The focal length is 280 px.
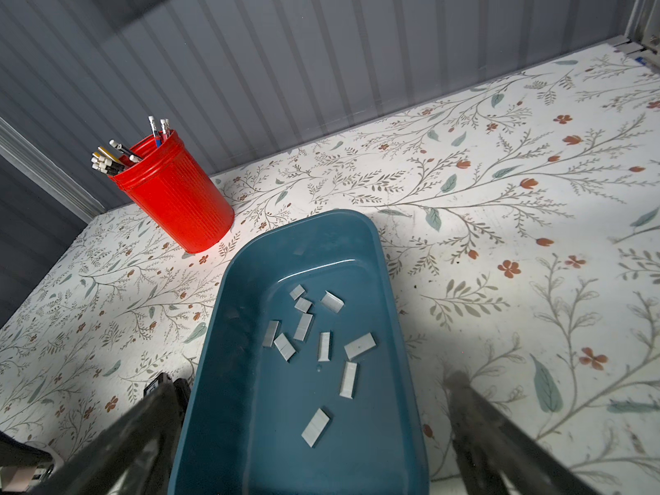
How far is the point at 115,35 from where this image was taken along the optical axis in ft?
1.50

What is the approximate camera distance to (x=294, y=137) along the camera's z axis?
0.58 meters

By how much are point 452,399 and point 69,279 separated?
75.3cm

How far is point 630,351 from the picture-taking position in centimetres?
19.6

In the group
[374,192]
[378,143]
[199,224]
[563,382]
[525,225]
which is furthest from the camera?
[378,143]

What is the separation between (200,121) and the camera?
22.36 inches

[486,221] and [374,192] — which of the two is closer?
[486,221]

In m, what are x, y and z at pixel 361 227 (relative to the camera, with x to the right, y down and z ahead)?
(0.029, -0.018, 0.273)

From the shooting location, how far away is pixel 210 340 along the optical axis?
0.788 ft

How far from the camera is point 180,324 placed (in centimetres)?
36.0

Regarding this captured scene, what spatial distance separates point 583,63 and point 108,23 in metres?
0.73

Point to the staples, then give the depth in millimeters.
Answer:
[302, 326], 285 millimeters

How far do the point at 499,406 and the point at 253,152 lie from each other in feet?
1.94

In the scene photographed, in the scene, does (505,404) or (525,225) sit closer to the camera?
(505,404)

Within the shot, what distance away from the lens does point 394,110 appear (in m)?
0.53

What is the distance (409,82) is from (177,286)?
501mm

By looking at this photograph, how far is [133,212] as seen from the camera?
65.0cm

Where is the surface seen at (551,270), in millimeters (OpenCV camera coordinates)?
(184, 18, 243)
